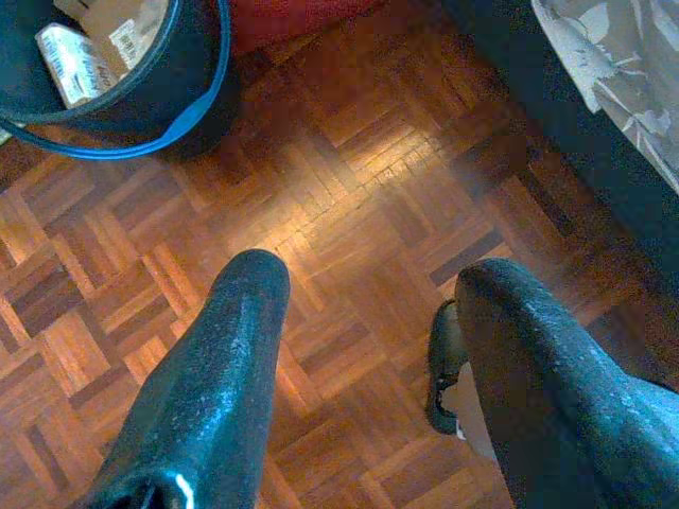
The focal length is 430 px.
Which sits in front relative to the camera, the black bin seen at (181, 89) or the parquet floor seen at (350, 212)? Use a full sentence.
Measured from the camera, the closer of the black bin seen at (181, 89) and the parquet floor seen at (350, 212) is the black bin.

Give me the range from the camera to point (499, 126). Give it in mm. Roughly is fine. Use a full sentence.
The camera sees point (499, 126) at a depth of 654 millimeters.

More than 300 millimeters between the camera and point (351, 304)?
yes

